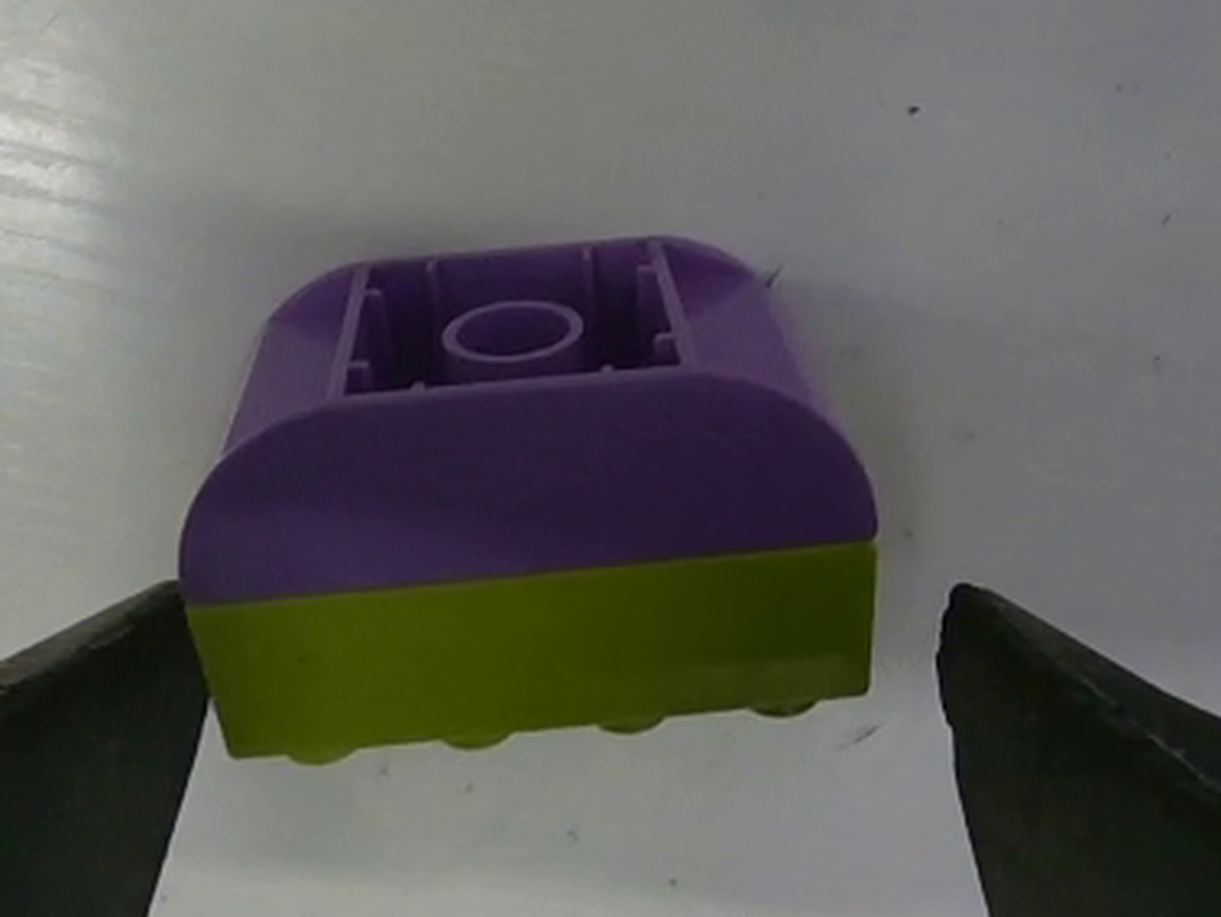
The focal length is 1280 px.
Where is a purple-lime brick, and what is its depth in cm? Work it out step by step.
Location: (526, 533)
Endpoints: (181, 528), (858, 461)
Apparent span = sqrt((858 - 181)^2 + (528 - 461)^2) = 680 px
True span: about 5.9 cm
Distance from the camera = focal length * true span / apparent span = 1280 * 5.9 / 680 = 11.1 cm
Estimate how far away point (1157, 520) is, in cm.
15.9
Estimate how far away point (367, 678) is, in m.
0.120
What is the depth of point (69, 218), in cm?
12.8
